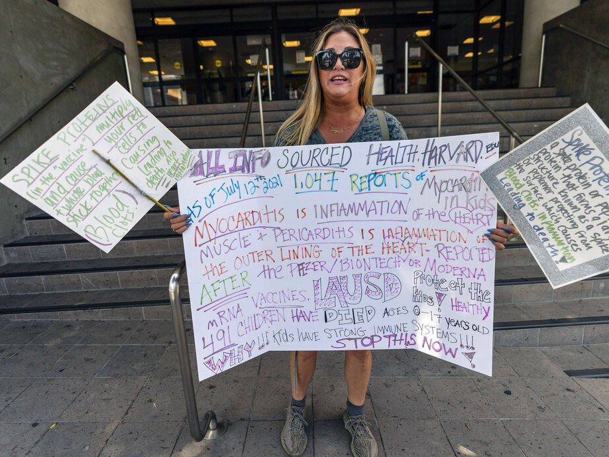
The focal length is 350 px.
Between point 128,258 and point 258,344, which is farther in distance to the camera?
point 128,258

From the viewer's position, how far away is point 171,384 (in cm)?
249

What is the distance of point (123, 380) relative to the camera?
101 inches

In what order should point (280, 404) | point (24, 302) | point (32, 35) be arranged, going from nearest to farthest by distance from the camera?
1. point (280, 404)
2. point (24, 302)
3. point (32, 35)

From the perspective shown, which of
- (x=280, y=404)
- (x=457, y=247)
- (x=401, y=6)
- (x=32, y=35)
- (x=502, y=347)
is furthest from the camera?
(x=401, y=6)

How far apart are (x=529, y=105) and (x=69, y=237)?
24.1ft

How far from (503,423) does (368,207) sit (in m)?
1.55

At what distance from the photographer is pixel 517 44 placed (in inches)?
351

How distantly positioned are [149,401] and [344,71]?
7.64 feet

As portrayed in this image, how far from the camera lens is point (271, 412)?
7.19ft

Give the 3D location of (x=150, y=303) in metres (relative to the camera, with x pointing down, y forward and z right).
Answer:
(0.71, 3.39, -1.46)

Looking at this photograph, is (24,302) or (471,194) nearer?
(471,194)

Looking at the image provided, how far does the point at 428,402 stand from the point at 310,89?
2010mm

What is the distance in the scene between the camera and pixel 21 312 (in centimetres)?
343

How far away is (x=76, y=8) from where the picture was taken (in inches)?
242

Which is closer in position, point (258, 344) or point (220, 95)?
point (258, 344)

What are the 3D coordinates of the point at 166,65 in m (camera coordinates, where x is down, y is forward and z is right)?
(-4.69, 10.24, -3.99)

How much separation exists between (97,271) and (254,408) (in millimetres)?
2467

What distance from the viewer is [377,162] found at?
1604mm

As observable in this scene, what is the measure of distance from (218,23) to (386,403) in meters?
10.6

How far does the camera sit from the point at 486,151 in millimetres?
1501

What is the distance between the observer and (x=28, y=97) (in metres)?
4.42

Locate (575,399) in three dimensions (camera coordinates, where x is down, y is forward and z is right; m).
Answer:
(1.09, 2.16, 1.72)
